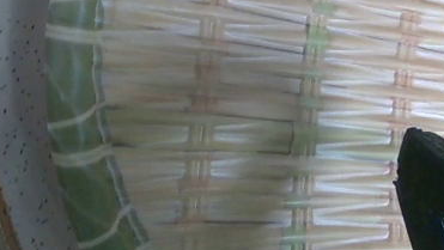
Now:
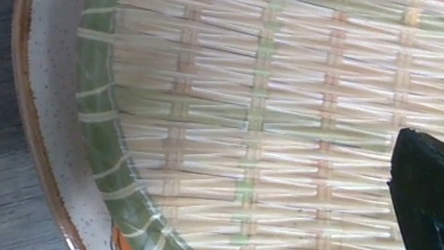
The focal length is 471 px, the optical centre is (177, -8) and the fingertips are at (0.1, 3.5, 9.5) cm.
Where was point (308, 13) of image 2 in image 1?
out of view
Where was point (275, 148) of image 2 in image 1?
[333, 178]
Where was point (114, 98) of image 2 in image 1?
[105, 126]
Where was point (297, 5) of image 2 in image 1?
out of view
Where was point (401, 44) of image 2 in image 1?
out of view
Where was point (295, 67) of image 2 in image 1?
[355, 65]
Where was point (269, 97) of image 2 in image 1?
[322, 107]
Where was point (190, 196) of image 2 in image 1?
out of view
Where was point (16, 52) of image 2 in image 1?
out of view
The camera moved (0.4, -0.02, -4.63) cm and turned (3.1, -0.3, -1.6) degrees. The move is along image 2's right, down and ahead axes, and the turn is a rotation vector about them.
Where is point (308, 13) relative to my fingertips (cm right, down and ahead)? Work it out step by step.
In image 1: out of view, so can't triangulate
Estimated depth ≈ 16.4 cm
Right of the camera = (x − centre x) × depth / focal length = (308 − 177) × 16.4 / 471 = 4.6 cm
Down from the camera = (y − centre y) × depth / focal length = (13 − (-8)) × 16.4 / 471 = 0.7 cm
From the fingertips = (right, down, depth) − fingertips = (4.6, 0.7, 16.4) − (0.1, 3.5, 9.5) = (4.5, -2.8, 6.9) cm
Is that point where the fingertips would close? no
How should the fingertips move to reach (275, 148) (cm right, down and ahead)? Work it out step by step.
In image 1: (333, 178)
Lens distortion: small
Corrected for the turn = (333, 178) rotated by (-3.1, 0.3, 1.6) degrees = (334, 213)
Parallax in y = 213 − 148 = 65 px
Pixels from centre = 213 − (-8) = 221 px
Depth = (focal length × move down − pixels from centre × move ahead) / parallax = (471 × (-0.02) − 221 × (-4.63)) / 65 = (-9.42 − (-1023.23)) / 65 = 1013.81 / 65 = 15.6 cm
Right of the camera = (x − centre x) × depth / focal length = (275 − 177) × 15.6 / 471 = 3.2 cm
Down from the camera = (y − centre y) × depth / focal length = (148 − (-8)) × 15.6 / 471 = 5.2 cm
From the fingertips = (right, down, depth) − fingertips = (3.2, 5.2, 15.6) − (0.1, 3.5, 9.5) = (3.1, 1.7, 6.1) cm
Is that point where the fingertips would close? no
